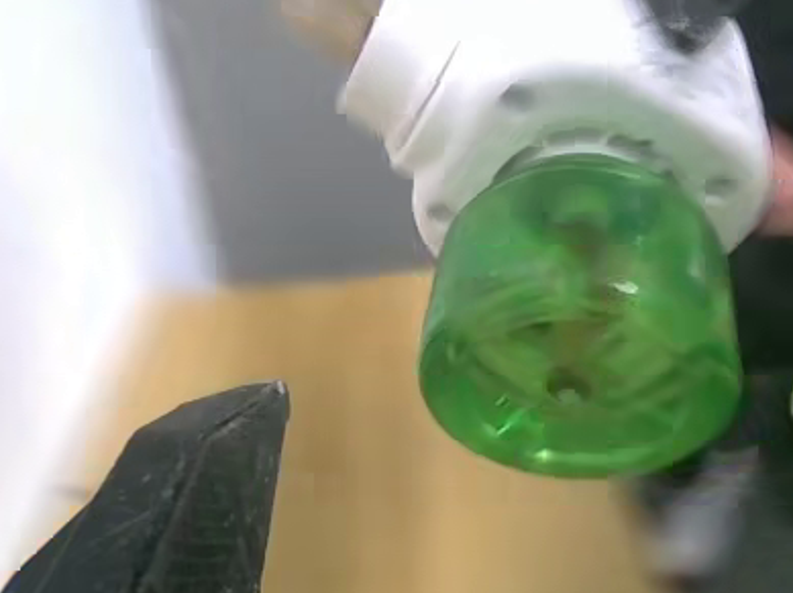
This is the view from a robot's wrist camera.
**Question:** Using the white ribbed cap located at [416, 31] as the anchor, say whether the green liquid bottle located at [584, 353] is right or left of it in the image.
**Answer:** Right

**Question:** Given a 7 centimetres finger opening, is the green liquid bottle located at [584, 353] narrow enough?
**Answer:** Yep

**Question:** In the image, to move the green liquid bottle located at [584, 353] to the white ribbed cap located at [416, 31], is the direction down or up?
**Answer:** Up

